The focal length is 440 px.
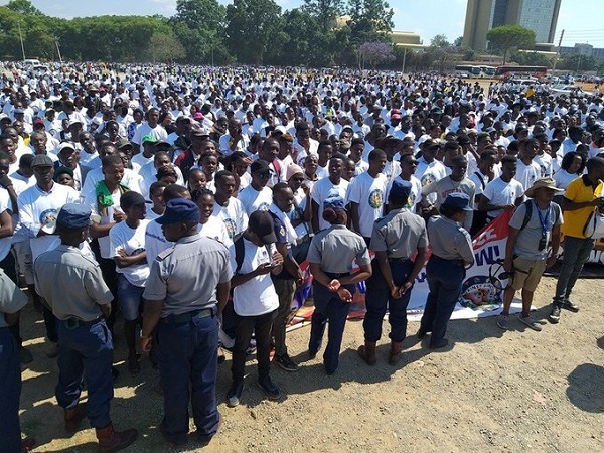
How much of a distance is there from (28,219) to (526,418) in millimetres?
4895

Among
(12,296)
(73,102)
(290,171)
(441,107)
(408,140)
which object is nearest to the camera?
(12,296)

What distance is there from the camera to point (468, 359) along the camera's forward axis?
459cm

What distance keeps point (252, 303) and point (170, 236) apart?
39.4 inches

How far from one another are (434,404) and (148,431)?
249cm

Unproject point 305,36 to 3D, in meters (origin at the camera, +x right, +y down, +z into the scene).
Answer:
(0.58, -31.01, 71.19)

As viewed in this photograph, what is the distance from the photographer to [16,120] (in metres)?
9.74

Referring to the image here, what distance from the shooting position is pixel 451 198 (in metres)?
4.19

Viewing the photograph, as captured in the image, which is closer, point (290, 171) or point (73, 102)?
point (290, 171)

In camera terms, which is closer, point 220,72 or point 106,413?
point 106,413

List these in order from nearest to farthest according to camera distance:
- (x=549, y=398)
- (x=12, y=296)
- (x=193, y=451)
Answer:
(x=12, y=296)
(x=193, y=451)
(x=549, y=398)

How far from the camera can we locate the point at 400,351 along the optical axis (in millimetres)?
4559

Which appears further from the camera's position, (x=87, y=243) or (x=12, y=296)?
(x=87, y=243)

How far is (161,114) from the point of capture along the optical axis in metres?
11.5

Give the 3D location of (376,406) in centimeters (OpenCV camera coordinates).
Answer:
(68, 162, 392)

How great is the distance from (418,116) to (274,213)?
918 centimetres

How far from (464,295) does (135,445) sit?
13.5ft

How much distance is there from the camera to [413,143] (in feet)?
22.2

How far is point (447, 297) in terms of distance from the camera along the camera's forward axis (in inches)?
178

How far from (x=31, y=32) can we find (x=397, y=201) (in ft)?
282

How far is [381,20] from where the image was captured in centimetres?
7912

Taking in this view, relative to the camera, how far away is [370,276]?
412 cm

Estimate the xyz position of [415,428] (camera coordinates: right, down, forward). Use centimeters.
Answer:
(96, 171, 368)
